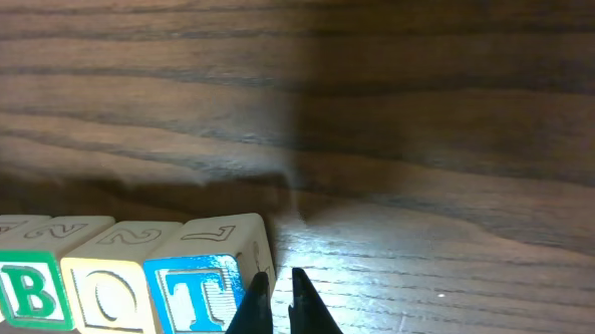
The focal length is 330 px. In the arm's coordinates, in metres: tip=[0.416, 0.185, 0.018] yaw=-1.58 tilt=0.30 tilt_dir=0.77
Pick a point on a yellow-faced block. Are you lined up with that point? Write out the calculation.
Yellow-faced block: pixel (103, 274)
Going straight down, the gripper lands at: (285, 260)
Gap right in the image ~ -0.051 m
Gap up in the image ~ 0.005 m, ignoring height (the point only appears below the landing spot because of the viewpoint)
Image right, in the arm's axes = (cos(yaw), sin(yaw)) = (cos(-1.58), sin(-1.58)) = (-0.009, -1.000)
Image up, in the arm's axes = (-sin(yaw), cos(yaw)) = (1.000, -0.009)
Move = gap right * image right + gap up * image up = -0.051 * (-0.009, -1.000) + 0.005 * (1.000, -0.009) = (0.005, 0.051) m
New position = tip + move = (0.416, 0.185) + (0.005, 0.051) = (0.421, 0.236) m
Distance to move = sqrt(0.005**2 + 0.051**2) = 0.051 m
Lined up (within 0.02 m)? 0.051 >= 0.02, so no
